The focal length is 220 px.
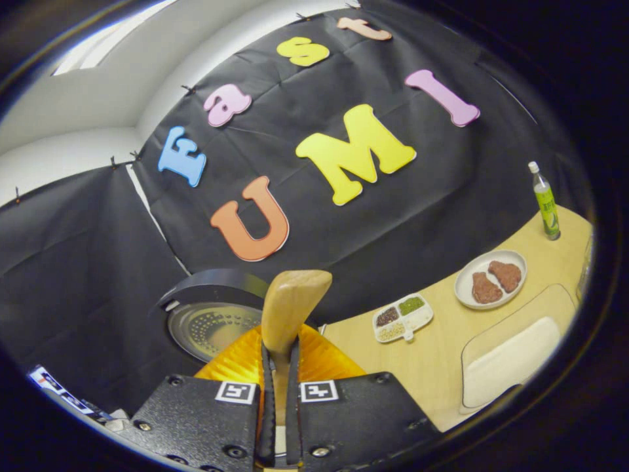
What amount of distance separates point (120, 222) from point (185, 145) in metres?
0.515

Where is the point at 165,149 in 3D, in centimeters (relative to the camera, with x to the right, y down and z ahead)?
(-69.9, -49.8, 74.9)

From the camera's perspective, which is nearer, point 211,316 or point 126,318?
point 211,316

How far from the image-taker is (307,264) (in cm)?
73.4

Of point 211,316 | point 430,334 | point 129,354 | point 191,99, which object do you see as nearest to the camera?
point 211,316

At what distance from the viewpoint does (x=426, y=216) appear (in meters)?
0.621

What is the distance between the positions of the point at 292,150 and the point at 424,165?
45.8 cm

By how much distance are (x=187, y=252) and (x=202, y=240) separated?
116mm

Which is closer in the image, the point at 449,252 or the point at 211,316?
the point at 211,316

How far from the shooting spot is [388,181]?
0.638 m

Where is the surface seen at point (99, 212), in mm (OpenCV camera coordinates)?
(-979, -141, 575)

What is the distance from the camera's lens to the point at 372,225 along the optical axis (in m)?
0.675

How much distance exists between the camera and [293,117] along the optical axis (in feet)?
2.134

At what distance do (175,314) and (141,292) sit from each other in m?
0.704

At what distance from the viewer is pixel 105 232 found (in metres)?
0.578

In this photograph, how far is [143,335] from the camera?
526 millimetres

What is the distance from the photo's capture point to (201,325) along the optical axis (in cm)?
20.5

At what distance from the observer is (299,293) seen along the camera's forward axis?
3.59 inches

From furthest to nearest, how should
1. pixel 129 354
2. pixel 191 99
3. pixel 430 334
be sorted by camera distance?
pixel 191 99
pixel 129 354
pixel 430 334

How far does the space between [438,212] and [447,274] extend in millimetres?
254

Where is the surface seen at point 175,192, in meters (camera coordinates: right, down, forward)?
(-0.629, -0.237, 0.791)

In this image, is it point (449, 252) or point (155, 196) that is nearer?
point (449, 252)

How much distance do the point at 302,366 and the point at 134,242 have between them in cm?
98.5
